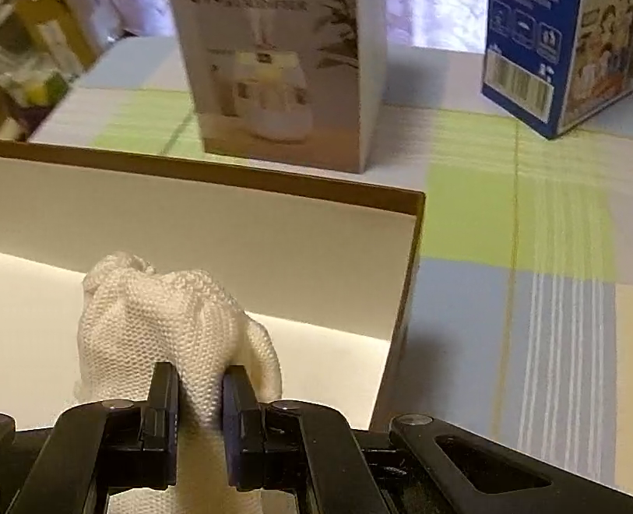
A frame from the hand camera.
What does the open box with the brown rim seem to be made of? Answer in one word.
Cardboard
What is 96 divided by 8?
12
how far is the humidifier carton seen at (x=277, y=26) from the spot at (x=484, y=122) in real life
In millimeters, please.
205 millimeters
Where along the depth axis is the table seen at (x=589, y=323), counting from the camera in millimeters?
333 millimeters
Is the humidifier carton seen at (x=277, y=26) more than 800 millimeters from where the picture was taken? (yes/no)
no
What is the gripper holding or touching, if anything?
A white knitted fabric item
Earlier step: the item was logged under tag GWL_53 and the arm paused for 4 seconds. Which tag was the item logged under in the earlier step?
GWL_53
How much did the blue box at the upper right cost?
Can't tell from the photo
